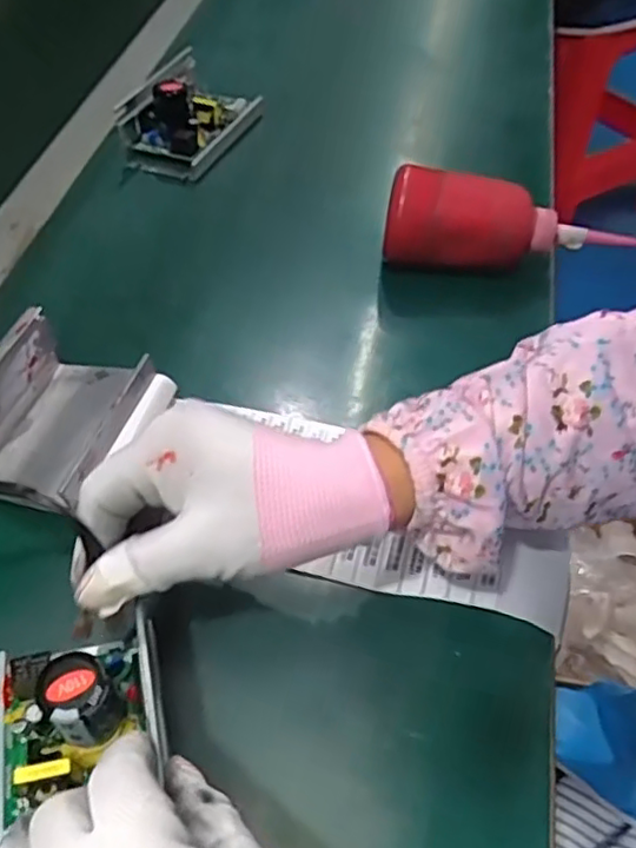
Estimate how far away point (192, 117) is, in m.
0.62
